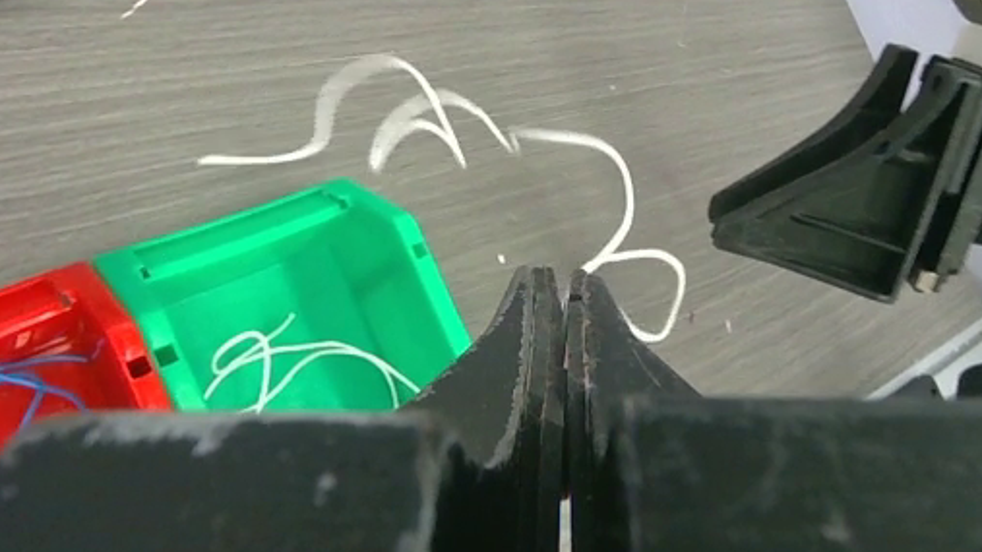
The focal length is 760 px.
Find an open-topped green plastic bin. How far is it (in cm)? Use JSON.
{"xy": [330, 260], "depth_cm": 40.0}
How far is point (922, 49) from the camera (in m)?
0.80
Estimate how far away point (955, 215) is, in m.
0.31
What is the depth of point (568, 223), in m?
0.50
